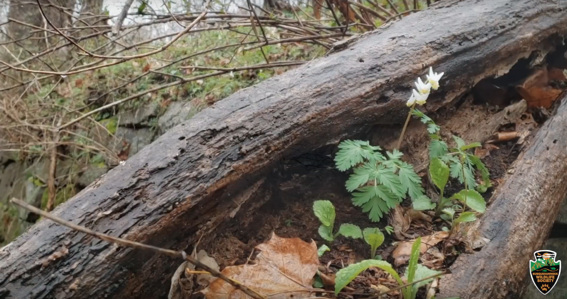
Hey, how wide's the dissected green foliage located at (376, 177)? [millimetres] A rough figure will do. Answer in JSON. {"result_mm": 97}
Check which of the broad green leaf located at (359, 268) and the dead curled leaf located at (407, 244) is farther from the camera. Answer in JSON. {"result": "dead curled leaf"}
